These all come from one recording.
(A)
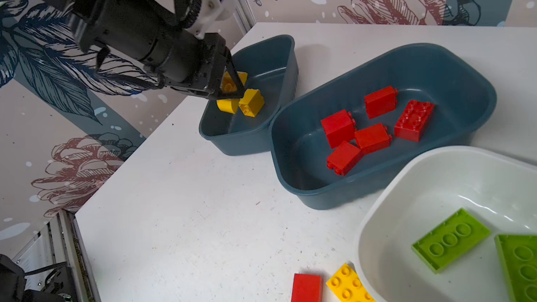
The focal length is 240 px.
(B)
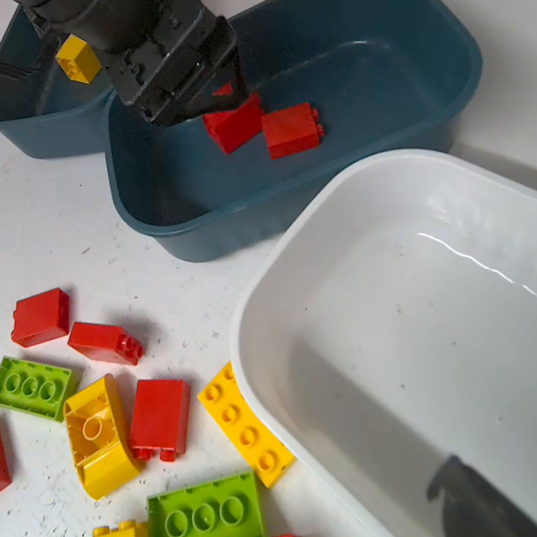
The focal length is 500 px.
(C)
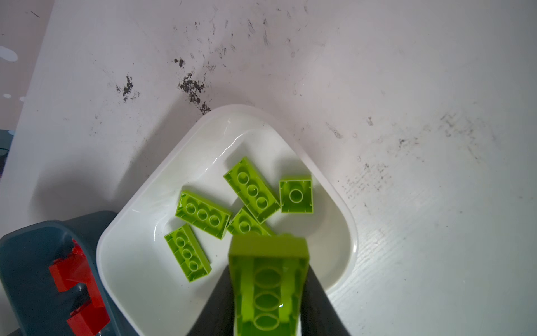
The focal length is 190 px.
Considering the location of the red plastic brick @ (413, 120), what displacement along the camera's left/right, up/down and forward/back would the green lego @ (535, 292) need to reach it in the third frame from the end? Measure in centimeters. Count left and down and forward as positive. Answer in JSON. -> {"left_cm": 3.5, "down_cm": -16.3, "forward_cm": 11.5}
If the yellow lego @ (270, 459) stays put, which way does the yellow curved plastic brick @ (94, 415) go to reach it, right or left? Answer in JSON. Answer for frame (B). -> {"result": "right"}
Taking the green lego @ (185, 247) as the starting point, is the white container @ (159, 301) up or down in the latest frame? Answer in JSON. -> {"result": "down"}
